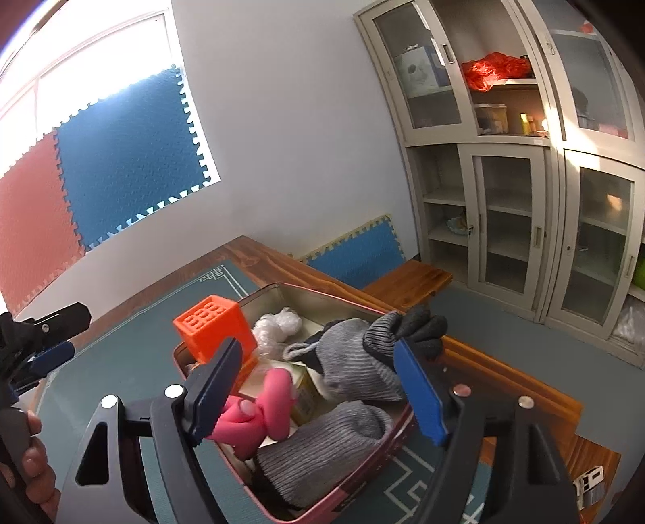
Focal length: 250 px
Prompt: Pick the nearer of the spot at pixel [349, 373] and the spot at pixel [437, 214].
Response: The spot at pixel [349, 373].

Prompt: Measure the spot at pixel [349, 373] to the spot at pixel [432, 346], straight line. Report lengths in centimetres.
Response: About 5.9 cm.

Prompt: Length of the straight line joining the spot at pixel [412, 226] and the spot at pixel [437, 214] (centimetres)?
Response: About 22.0 cm.

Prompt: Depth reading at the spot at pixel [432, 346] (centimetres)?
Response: About 14.0 cm.

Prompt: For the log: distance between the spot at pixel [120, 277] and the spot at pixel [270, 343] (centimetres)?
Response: About 75.9 cm.

